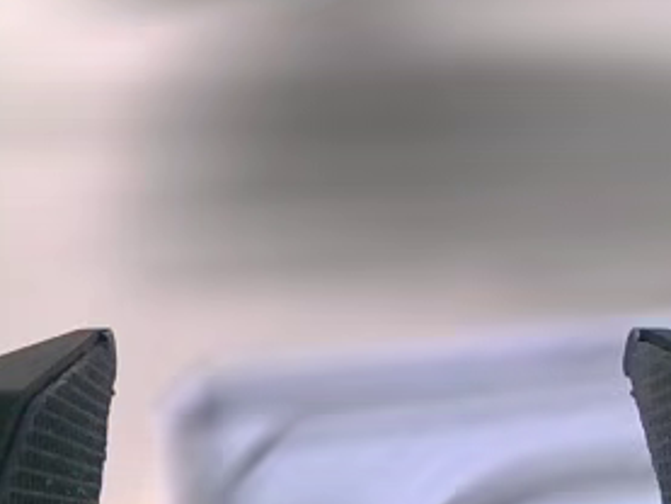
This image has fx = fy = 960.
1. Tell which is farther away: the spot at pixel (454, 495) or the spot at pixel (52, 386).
The spot at pixel (454, 495) is the farther one.
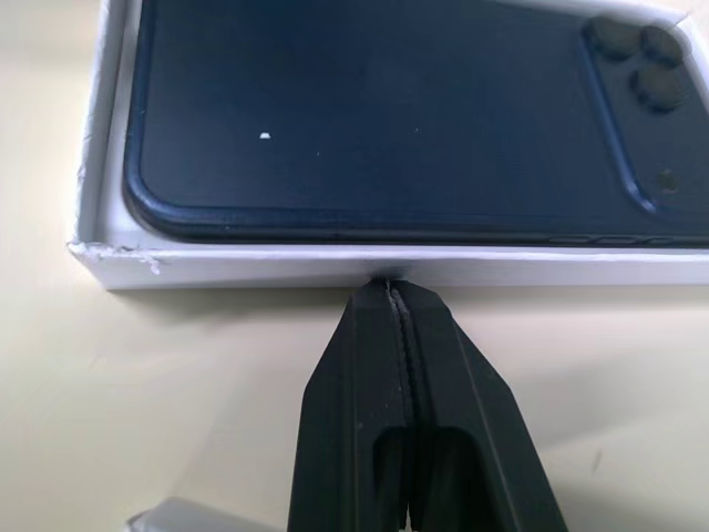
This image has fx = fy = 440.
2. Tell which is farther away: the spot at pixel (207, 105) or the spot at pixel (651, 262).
The spot at pixel (651, 262) is the farther one.
